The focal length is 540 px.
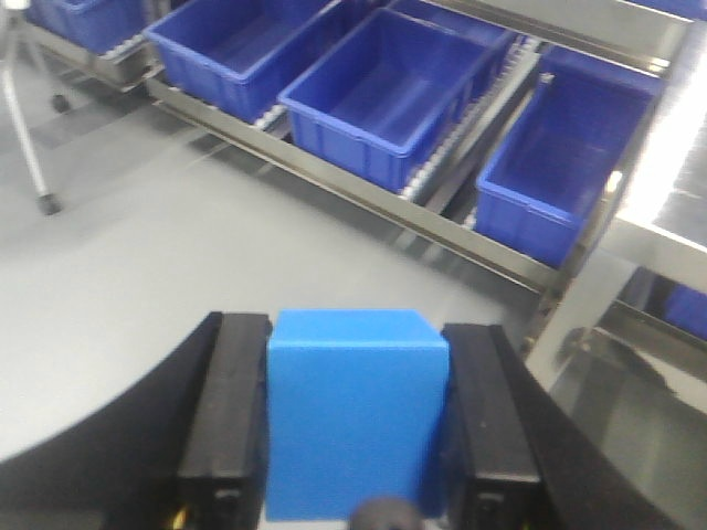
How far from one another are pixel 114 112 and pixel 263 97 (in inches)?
24.43

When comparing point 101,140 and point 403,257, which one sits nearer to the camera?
point 403,257

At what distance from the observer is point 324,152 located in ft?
4.144

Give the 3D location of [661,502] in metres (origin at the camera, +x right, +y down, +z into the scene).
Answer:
(0.596, 0.486, 1.019)

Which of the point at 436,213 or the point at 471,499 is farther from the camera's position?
the point at 436,213

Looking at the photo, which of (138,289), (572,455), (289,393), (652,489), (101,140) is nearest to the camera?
(572,455)

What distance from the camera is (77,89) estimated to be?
1.771 metres

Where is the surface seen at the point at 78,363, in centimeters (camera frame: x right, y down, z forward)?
(-52.6, 24.7, 111.1)

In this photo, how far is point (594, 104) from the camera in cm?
132.2

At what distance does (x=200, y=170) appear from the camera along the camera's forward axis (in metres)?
1.550

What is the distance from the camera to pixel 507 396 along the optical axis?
9.3cm

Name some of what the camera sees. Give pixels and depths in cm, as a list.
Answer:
- blue block (356, 411): 10.6 cm

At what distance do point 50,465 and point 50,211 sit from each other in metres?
1.480

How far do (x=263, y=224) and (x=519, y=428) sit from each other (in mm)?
1358

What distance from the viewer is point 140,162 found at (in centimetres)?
155.3

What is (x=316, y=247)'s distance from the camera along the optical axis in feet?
4.529

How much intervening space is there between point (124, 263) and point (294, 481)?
1.287 meters

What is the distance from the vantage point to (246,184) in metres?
1.524
